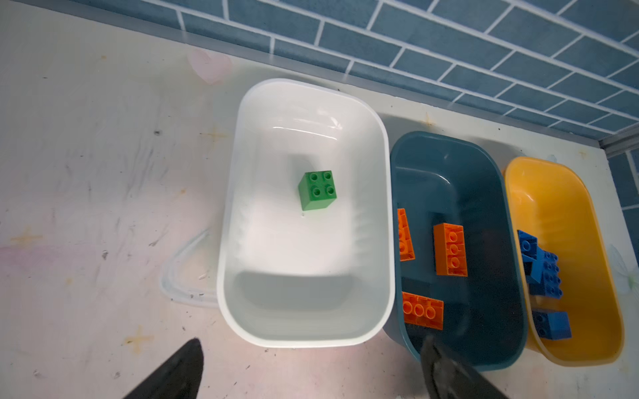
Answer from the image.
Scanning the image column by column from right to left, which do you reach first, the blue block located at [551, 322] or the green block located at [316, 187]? The blue block.
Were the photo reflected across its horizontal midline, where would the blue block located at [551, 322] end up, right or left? Right.
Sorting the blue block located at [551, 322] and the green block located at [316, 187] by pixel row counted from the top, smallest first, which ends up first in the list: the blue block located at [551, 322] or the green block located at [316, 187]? The green block.
